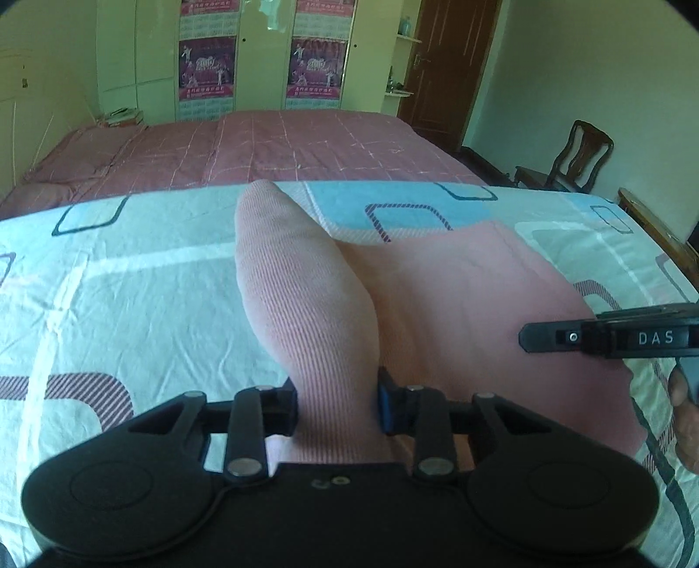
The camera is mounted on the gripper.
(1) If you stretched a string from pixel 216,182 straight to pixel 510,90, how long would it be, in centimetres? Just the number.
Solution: 290.1
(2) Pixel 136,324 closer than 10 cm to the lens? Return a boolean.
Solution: false
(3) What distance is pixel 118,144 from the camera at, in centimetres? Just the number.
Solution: 116.4
